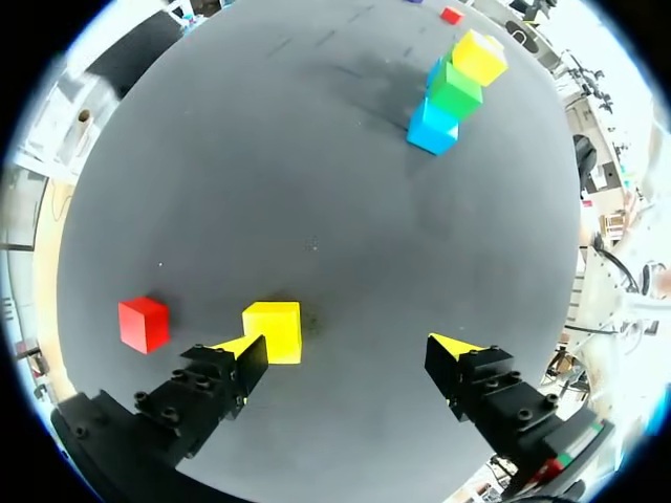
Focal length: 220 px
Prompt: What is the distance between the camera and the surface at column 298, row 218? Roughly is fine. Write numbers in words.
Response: six inches

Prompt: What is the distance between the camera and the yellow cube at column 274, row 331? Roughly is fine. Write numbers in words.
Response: four inches

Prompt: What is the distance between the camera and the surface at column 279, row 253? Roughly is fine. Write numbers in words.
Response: five inches

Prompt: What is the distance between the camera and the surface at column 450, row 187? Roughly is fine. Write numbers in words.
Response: six inches

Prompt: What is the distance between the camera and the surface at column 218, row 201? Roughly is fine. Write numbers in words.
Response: five inches

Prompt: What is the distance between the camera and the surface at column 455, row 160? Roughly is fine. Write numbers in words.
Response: six inches

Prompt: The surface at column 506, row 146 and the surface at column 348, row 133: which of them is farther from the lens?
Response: the surface at column 506, row 146

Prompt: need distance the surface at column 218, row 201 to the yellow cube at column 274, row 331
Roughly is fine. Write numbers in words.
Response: four inches

